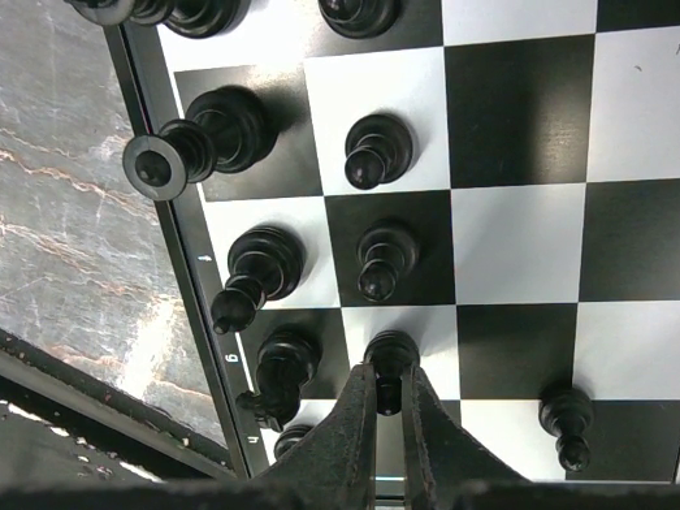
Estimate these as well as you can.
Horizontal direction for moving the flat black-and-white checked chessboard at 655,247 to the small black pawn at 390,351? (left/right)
left

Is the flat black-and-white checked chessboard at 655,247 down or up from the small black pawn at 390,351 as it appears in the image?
up

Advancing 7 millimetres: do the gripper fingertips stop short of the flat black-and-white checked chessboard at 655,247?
Yep

